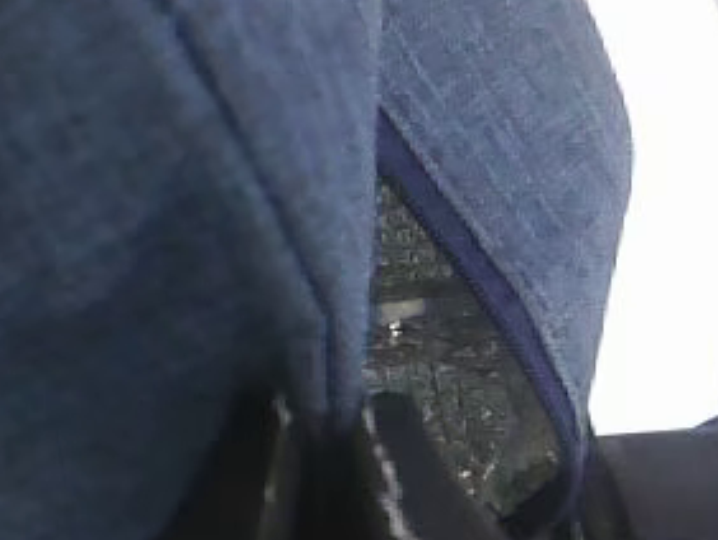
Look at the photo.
Q1. distance camera the spot at pixel (714,337)
Answer in millimeters. Just the number.
A1. 583

Q2. distance camera the spot at pixel (681,164)
Answer in millimeters. Just the number.
A2. 592

Q3. distance camera the spot at pixel (182,398)
Answer in millimeters. Just the number.
A3. 110

Q4. distance camera the spot at pixel (668,398)
Answer in millimeters. Just the number.
A4. 547

